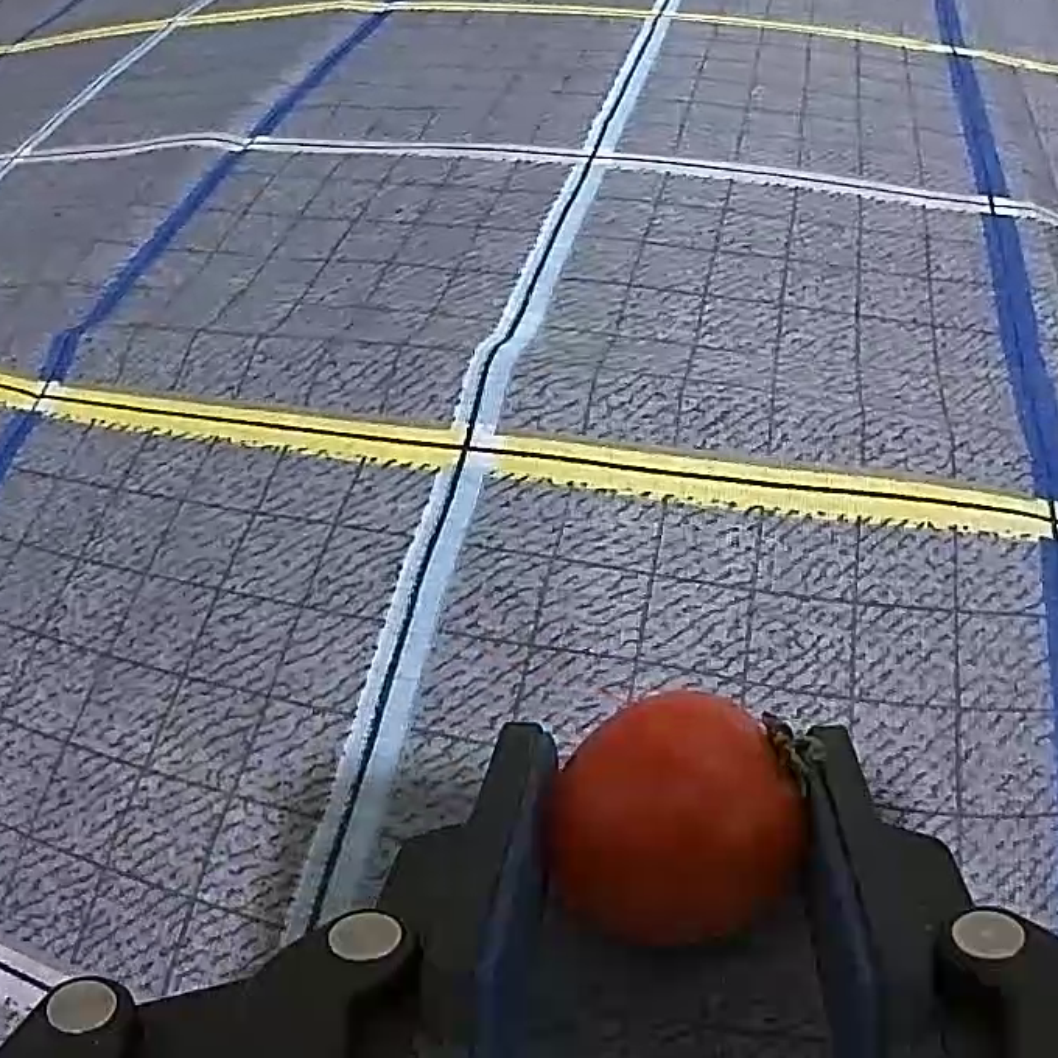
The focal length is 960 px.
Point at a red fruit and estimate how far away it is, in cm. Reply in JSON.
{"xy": [672, 817], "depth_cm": 9.8}
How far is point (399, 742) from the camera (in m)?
0.131
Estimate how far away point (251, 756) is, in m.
0.129
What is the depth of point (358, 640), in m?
0.142
